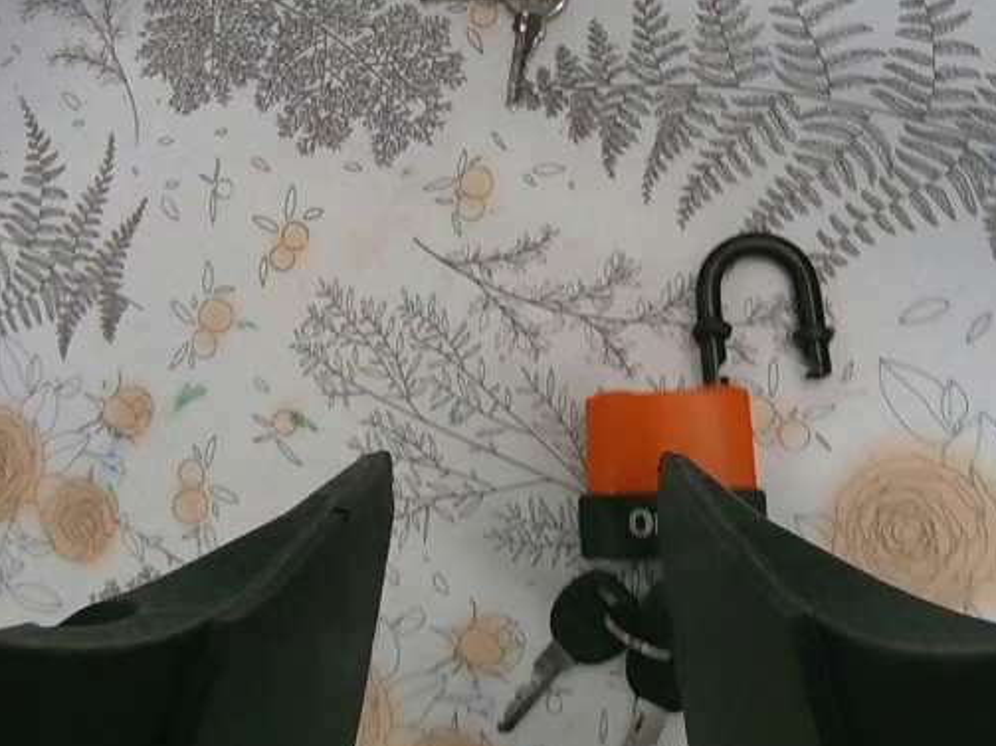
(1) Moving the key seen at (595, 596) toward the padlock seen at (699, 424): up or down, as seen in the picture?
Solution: up
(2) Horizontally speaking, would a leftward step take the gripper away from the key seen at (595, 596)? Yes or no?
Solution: yes
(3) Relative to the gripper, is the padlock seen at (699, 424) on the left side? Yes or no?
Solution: no
